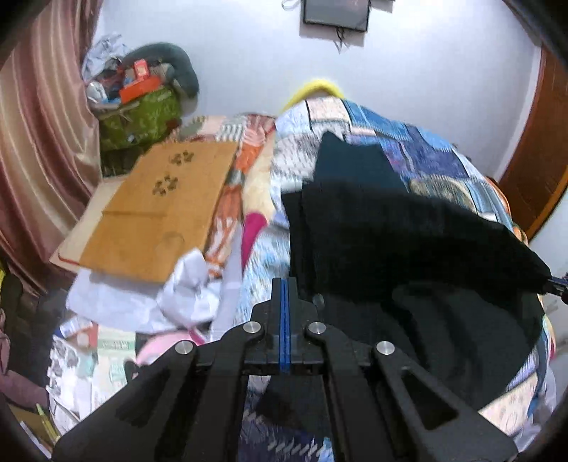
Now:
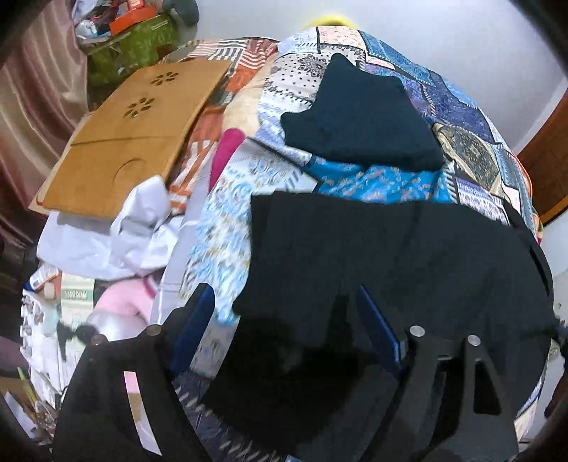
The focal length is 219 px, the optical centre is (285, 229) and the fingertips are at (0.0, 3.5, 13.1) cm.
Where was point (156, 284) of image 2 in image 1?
[202, 333]
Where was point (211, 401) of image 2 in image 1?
[262, 408]
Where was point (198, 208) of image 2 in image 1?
[235, 275]
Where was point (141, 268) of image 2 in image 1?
[190, 320]
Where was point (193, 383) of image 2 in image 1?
[246, 398]
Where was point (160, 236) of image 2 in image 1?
[203, 296]
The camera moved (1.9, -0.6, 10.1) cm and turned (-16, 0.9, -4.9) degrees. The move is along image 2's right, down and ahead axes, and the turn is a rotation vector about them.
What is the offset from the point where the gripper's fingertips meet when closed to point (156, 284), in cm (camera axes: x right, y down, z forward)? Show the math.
In image 1: (202, 333)
Lens distortion: too large to triangulate
Estimated depth ~ 25.9 cm
Right of the camera ~ -17.8 cm
Down from the camera ~ 7.6 cm
From the fingertips = (right, down, depth) - fingertips = (-17.8, 7.6, 25.9) - (0.0, 3.5, 13.1) = (-17.8, 4.1, 12.8) cm
Between the fingers? no
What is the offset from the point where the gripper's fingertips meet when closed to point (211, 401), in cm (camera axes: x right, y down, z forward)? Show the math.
In image 1: (262, 408)
Lens distortion: large, but it has little effect on this depth
Corrected for the turn = (262, 408) rotated by (16, -0.9, 4.9) degrees = (252, 321)
Parallax in y = 321 - 401 = -80 px
Pixels from centre = 321 - 229 = 92 px
Depth = (focal length * move down - pixels from centre * move ahead) / parallax = (219 * (-0.6) - 92 * 10.1) / (-80) = (-131.4 - 929.2) / (-80) = -1060.6 / (-80) = 13.3 cm
Right of the camera ~ -6.1 cm
Down from the camera ~ 14.3 cm
From the fingertips = (right, down, depth) - fingertips = (-6.1, 14.3, 13.3) - (0.0, 3.5, 13.1) = (-6.1, 10.8, 0.2) cm
Between the fingers? no
